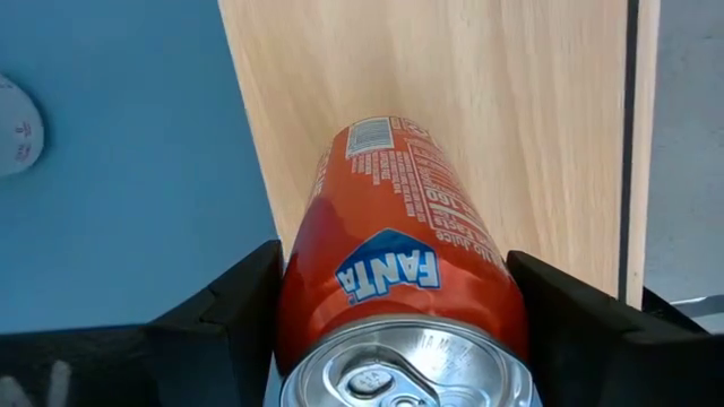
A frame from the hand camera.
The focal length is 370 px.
Measured from the camera, the farther of the spot at pixel (299, 19) and the orange Fanta can at pixel (396, 249) is the spot at pixel (299, 19).
Out of the spot at pixel (18, 91) and the spot at pixel (379, 88), the one further from the camera is the spot at pixel (18, 91).
Measured from the camera, the spot at pixel (617, 230) is 20 centimeters away.
The spot at pixel (48, 202) has a depth from the camera of 25 centimeters.
